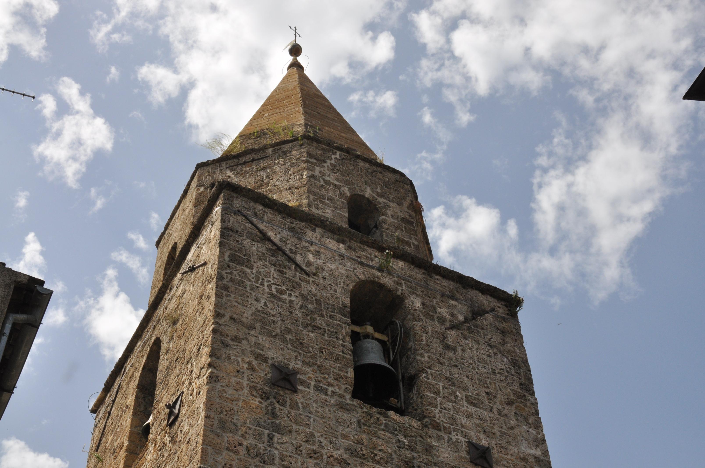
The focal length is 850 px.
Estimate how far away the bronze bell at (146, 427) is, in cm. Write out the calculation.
Edges: (150, 415), (146, 437)
Real size ~ 25.7 cm
Size in pixels = sqrt((150 - 146)**2 + (437 - 415)**2) = 22 px
Distance from the camera = focal length * real size / size in pixels = 850 * 25.7 / 22 = 993.0 cm
